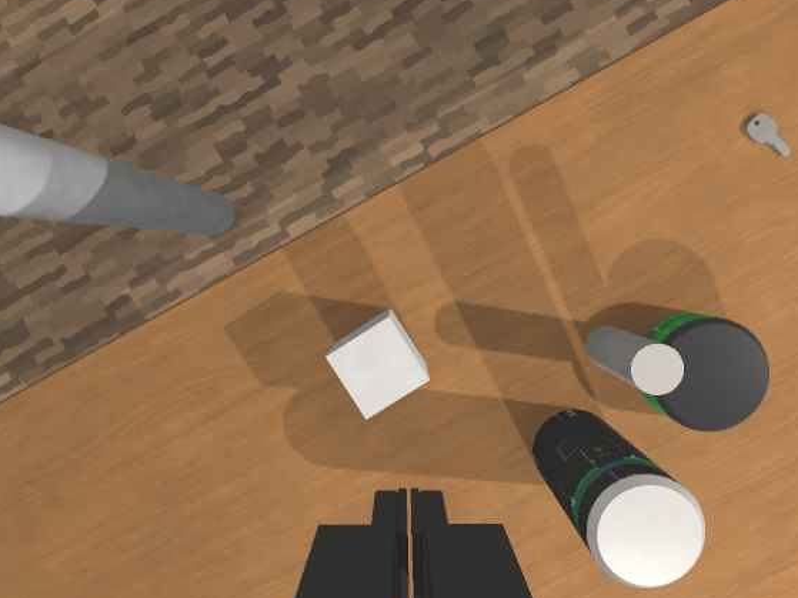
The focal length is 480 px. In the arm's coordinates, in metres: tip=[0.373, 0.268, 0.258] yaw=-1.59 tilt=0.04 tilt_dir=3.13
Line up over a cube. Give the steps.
Cube: at (379, 364)
Going straight down, the gripper lands at: (404, 360)
Offset right in the image ~ -0.018 m
Offset up in the image ~ -0.002 m
Image right, in the arm's axes = (cos(yaw), sin(yaw)) = (cos(-1.59), sin(-1.59)) = (-0.019, -1.000)
Image up, in the arm's axes = (-sin(yaw), cos(yaw)) = (1.000, -0.019)
Move = offset right * image right + offset up * image up = -0.018 * (-0.019, -1.000) + (-0.002) * (1.000, -0.019) = (-0.002, 0.018) m
New position = tip + move = (0.373, 0.268) + (-0.002, 0.018) = (0.371, 0.286) m
Length of the move = sqrt((-0.002)**2 + 0.018**2) = 0.018 m
Already lined up (within 0.02 m)? 0.018 < 0.02, so yes
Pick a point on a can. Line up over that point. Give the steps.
Can: at (618, 500)
Going straight down, the gripper lands at: (404, 360)
Offset right in the image ~ 0.117 m
Offset up in the image ~ -0.065 m
Image right, in the arm's axes = (cos(yaw), sin(yaw)) = (cos(-1.59), sin(-1.59)) = (-0.019, -1.000)
Image up, in the arm's axes = (-sin(yaw), cos(yaw)) = (1.000, -0.019)
Move = offset right * image right + offset up * image up = 0.117 * (-0.019, -1.000) + (-0.065) * (1.000, -0.019) = (-0.067, -0.116) m
New position = tip + move = (0.373, 0.268) + (-0.067, -0.116) = (0.306, 0.152) m
Length of the move = sqrt((-0.067)**2 + (-0.116)**2) = 0.134 m
Already lined up (within 0.02 m)? 0.134 >= 0.02, so no
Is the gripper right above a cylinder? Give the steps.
Cylinder: at (635, 360)
Going straight down, the gripper lands at: (404, 360)
Offset right in the image ~ 0.149 m
Offset up in the image ~ 0.003 m
Image right, in the arm's axes = (cos(yaw), sin(yaw)) = (cos(-1.59), sin(-1.59)) = (-0.019, -1.000)
Image up, in the arm's axes = (-sin(yaw), cos(yaw)) = (1.000, -0.019)
Move = offset right * image right + offset up * image up = 0.149 * (-0.019, -1.000) + 0.003 * (1.000, -0.019) = (0.000, -0.149) m
New position = tip + move = (0.373, 0.268) + (0.000, -0.149) = (0.373, 0.119) m
Length of the move = sqrt(0.000**2 + (-0.149)**2) = 0.149 m
Lined up (within 0.02 m)? 0.149 >= 0.02, so no
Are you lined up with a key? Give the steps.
Key: at (765, 133)
Going straight down, the gripper lands at: (404, 360)
Offset right in the image ~ 0.283 m
Offset up in the image ~ 0.160 m
Image right, in the arm's axes = (cos(yaw), sin(yaw)) = (cos(-1.59), sin(-1.59)) = (-0.019, -1.000)
Image up, in the arm's axes = (-sin(yaw), cos(yaw)) = (1.000, -0.019)
Move = offset right * image right + offset up * image up = 0.283 * (-0.019, -1.000) + 0.160 * (1.000, -0.019) = (0.155, -0.286) m
New position = tip + move = (0.373, 0.268) + (0.155, -0.286) = (0.528, -0.018) m
Length of the move = sqrt(0.155**2 + (-0.286)**2) = 0.325 m
Lined up (within 0.02 m)? 0.325 >= 0.02, so no
